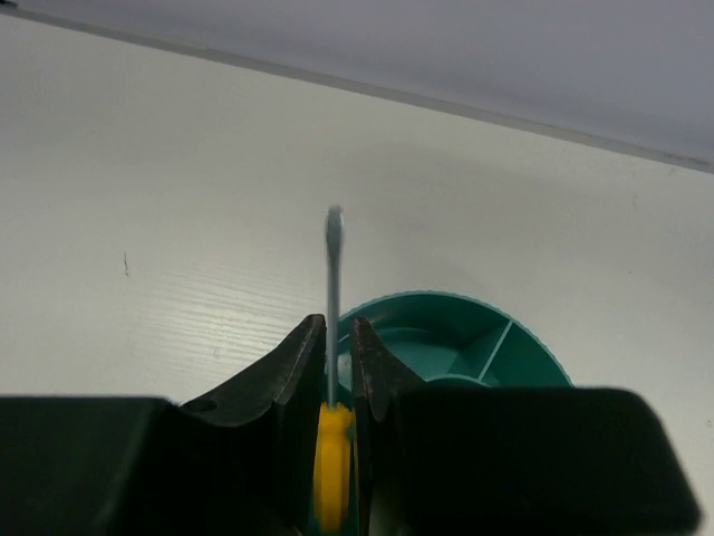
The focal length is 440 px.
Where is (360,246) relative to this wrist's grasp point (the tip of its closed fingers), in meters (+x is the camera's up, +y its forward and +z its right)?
(0.038, 0.175, 0.012)

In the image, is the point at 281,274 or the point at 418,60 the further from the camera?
the point at 418,60

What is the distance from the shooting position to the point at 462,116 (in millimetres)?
379

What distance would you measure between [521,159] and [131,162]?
315 mm

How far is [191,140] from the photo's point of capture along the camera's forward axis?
343 mm

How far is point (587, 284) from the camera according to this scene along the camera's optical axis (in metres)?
0.332

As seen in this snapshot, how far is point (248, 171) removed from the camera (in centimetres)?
33.8

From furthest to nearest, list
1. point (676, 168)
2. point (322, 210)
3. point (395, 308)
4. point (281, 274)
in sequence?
point (676, 168) > point (322, 210) > point (281, 274) > point (395, 308)

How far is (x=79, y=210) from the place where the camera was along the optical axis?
31.3cm

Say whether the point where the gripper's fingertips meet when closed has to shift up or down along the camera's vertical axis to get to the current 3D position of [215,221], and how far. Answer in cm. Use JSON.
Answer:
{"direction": "up", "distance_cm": 5.6}

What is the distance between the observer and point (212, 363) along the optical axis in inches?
11.25

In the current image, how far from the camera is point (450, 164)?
35.8 centimetres

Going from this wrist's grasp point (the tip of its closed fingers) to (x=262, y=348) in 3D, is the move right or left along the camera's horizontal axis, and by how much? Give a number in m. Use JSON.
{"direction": "left", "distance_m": 0.055}

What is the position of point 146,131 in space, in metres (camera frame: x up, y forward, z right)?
(0.113, 0.342, -0.162)

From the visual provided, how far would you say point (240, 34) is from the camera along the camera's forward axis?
1.192ft

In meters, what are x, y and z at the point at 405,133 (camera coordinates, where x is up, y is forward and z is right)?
(0.118, 0.365, 0.044)

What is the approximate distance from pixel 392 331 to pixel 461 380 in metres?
0.070

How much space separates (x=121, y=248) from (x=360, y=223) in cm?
17.3

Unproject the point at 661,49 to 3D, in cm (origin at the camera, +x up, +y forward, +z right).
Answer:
(16.2, 30.9, 22.1)

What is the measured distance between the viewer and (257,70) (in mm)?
383

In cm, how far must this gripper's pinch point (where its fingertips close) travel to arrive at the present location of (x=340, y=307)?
15.8

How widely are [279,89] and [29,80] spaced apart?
0.654 feet

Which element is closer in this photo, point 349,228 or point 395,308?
point 395,308

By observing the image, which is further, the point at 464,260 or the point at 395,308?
the point at 464,260

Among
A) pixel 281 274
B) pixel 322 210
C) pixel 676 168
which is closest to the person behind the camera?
pixel 281 274

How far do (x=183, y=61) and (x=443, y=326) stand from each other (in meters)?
0.315

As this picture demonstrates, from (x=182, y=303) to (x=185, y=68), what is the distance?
0.684 feet
